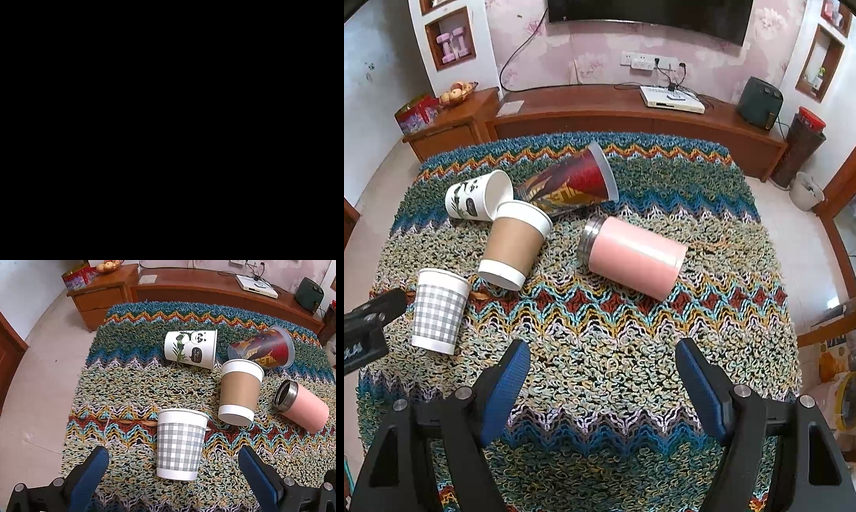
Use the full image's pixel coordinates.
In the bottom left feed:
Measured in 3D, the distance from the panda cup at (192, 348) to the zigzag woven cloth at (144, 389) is 10.7 cm.
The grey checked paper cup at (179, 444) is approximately 5.9 cm in width.
